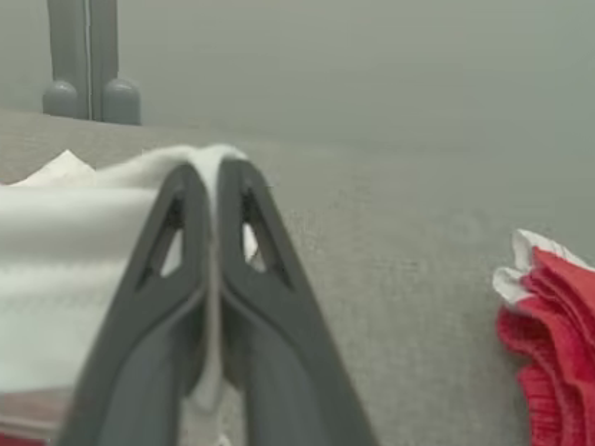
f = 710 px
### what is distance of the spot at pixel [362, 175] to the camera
418 mm

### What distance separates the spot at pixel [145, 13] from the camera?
704 mm

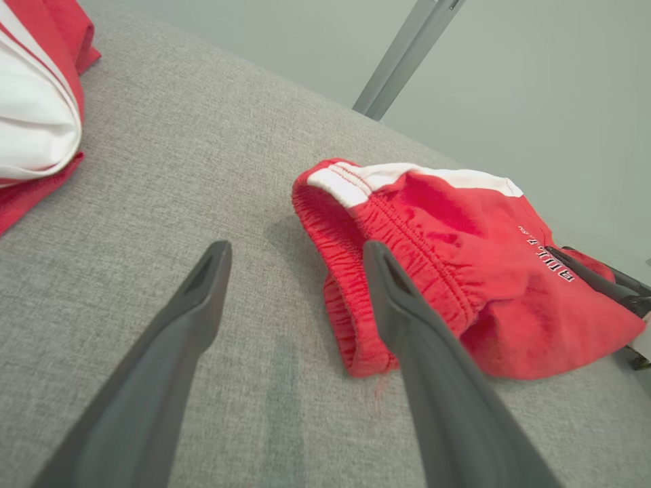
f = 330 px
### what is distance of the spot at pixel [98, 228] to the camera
126 mm

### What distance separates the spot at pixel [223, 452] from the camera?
108 mm

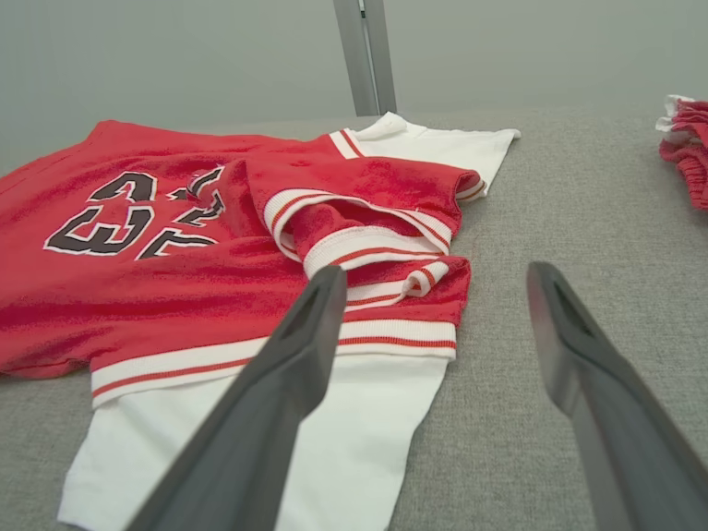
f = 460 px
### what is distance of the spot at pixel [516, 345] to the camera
202 mm

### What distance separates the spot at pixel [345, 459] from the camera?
181 mm

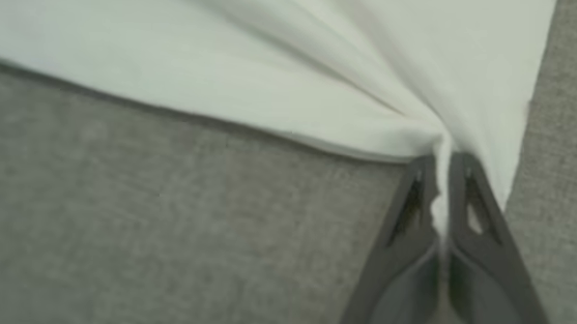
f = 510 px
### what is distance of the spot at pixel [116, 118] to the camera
111 mm

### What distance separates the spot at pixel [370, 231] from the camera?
93 mm

